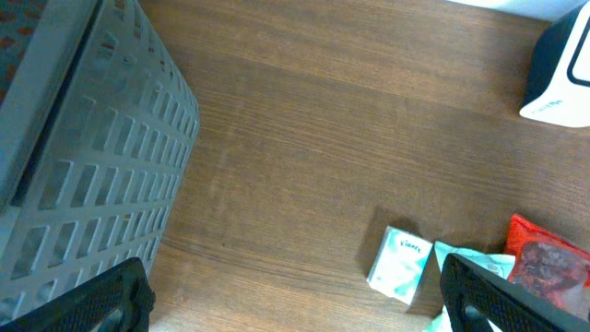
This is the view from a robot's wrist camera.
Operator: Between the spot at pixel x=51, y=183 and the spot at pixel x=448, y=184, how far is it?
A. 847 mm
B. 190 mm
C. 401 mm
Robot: C.
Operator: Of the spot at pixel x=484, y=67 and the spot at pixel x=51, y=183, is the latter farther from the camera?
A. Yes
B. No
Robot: B.
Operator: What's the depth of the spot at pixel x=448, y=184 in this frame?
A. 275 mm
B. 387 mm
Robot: B.
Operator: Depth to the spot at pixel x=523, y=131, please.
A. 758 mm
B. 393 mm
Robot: B.
